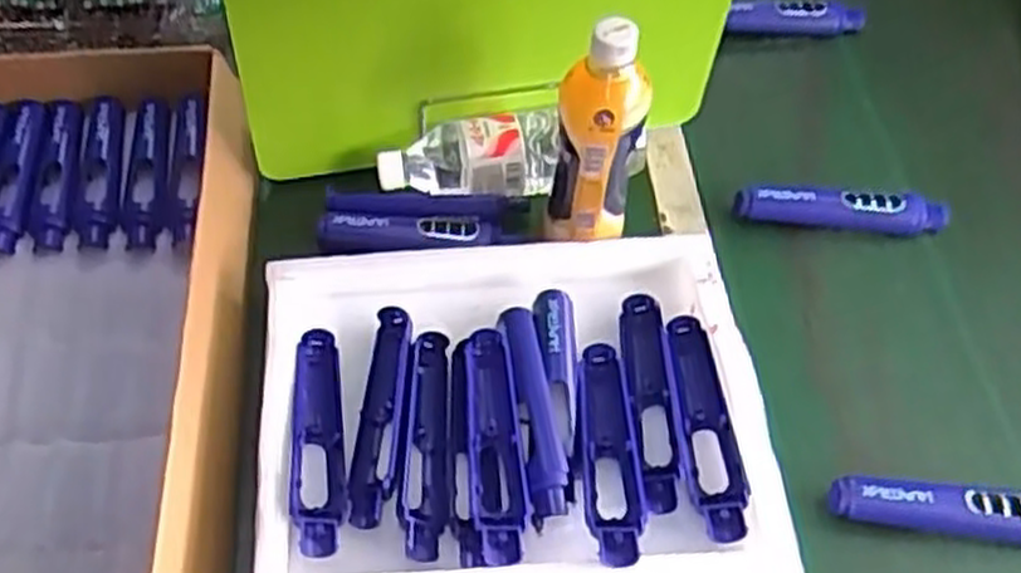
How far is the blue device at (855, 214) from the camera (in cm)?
81.4
